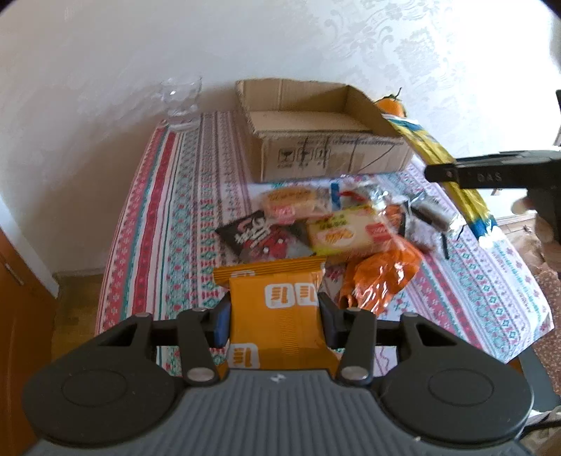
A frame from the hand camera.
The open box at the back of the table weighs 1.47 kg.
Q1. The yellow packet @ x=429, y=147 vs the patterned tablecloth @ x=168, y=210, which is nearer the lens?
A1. The yellow packet

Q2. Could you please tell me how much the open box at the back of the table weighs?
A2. The open box weighs 1.47 kg.

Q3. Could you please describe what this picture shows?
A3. A black gripper holds an orange packet over a table with a patterned cloth, where several other packets lie in front of an open box, while a second gripper at the right holds a long yellow and blue packet.

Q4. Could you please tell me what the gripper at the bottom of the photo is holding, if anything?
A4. An orange packet.

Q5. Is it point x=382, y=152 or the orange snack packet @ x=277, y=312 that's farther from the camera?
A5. Point x=382, y=152

